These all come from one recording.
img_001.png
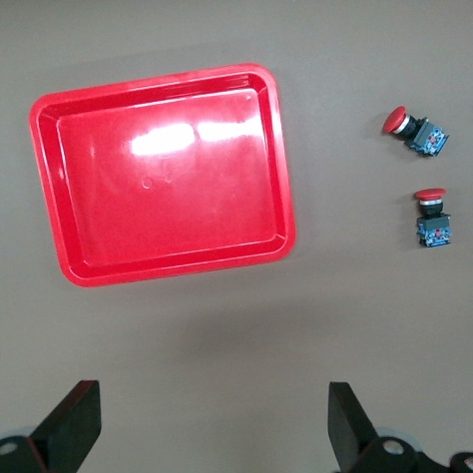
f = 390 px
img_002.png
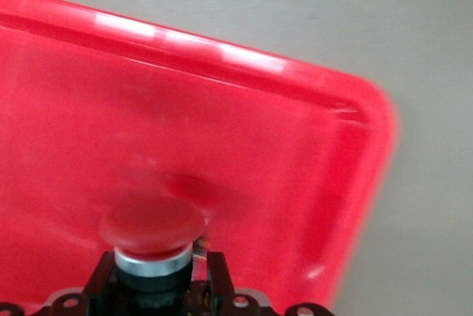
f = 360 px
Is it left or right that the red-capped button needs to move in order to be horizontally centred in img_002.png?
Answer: right
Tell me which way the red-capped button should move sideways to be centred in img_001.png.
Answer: left
